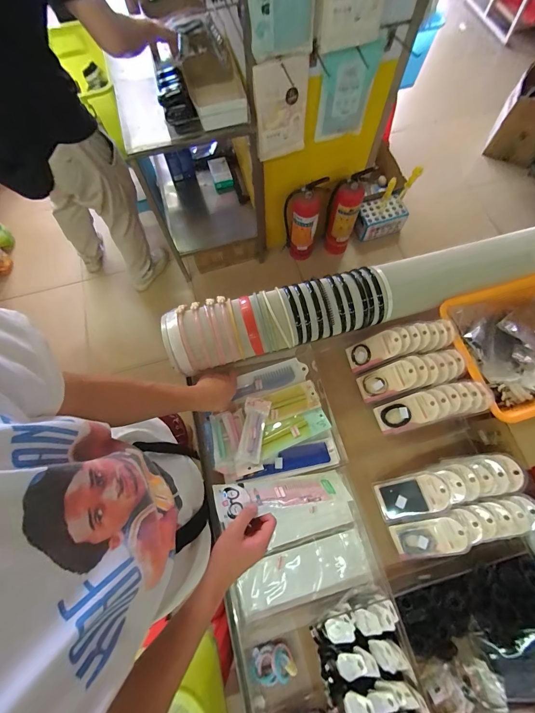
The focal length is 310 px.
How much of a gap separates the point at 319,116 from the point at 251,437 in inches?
50.74

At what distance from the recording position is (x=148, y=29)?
1.030 m

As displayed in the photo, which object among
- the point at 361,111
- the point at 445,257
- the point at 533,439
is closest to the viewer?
the point at 533,439

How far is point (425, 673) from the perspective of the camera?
0.573 m

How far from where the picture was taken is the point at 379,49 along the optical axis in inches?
42.85

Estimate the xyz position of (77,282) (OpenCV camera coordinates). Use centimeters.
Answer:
(-125.8, -49.4, 202.4)

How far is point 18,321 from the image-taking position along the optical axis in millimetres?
324

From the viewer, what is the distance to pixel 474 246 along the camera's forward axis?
2.429 ft

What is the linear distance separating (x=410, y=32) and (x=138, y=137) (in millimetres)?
1056

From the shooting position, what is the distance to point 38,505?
0.227 meters

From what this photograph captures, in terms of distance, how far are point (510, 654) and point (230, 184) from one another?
2.179 metres

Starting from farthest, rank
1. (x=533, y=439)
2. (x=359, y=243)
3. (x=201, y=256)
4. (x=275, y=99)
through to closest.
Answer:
1. (x=359, y=243)
2. (x=201, y=256)
3. (x=275, y=99)
4. (x=533, y=439)

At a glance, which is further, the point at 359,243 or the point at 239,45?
the point at 359,243

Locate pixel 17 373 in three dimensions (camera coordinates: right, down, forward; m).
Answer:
(-0.235, 0.016, 0.286)

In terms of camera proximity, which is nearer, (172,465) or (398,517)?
(172,465)

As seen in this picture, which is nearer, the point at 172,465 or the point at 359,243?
the point at 172,465

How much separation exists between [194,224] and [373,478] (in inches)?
74.78

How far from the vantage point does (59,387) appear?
1.113ft

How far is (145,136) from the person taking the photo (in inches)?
49.05

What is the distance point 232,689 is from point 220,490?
1.227 m

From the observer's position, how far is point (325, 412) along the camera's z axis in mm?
753

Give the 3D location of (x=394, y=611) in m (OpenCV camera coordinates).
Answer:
(0.237, 0.475, 0.568)

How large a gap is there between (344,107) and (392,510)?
1401mm
